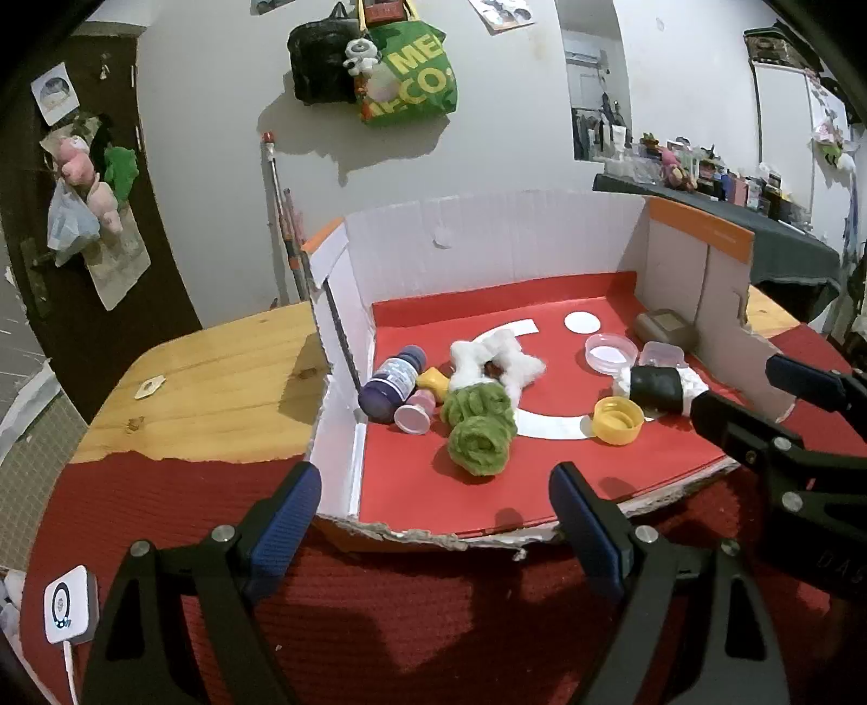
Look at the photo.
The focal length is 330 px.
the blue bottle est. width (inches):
1.0
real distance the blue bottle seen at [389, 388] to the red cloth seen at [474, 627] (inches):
5.3
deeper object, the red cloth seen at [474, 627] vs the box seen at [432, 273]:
box
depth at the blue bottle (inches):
7.6
